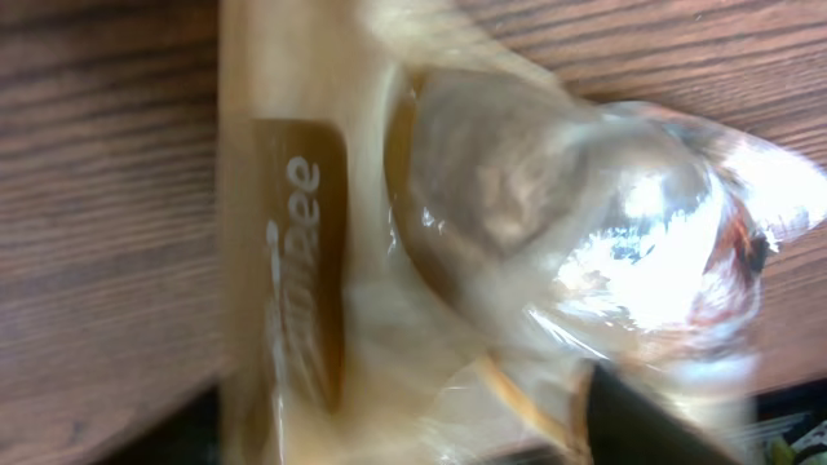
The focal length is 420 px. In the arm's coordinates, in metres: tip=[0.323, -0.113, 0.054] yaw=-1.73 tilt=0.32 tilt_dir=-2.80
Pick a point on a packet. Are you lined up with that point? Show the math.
Packet: at (498, 238)
Where the gripper would land: (385, 223)
Offset right in the image ≈ 0.036 m
Offset up in the image ≈ -0.006 m
Image right, in the arm's axes = (cos(yaw), sin(yaw)) = (cos(-1.73), sin(-1.73)) = (-0.159, -0.987)
Image up, in the arm's axes = (-sin(yaw), cos(yaw)) = (0.987, -0.159)
Move = offset right × image right + offset up × image up = 0.036 × (-0.159, -0.987) + (-0.006) × (0.987, -0.159) = (-0.012, -0.035) m
Goal = tip + move = (0.323, -0.113) + (-0.012, -0.035) = (0.311, -0.148) m
Length of the move = √((-0.012)² + (-0.035)²) = 0.037 m
Lined up (within 0.02 m)? 0.037 ≥ 0.02, so no
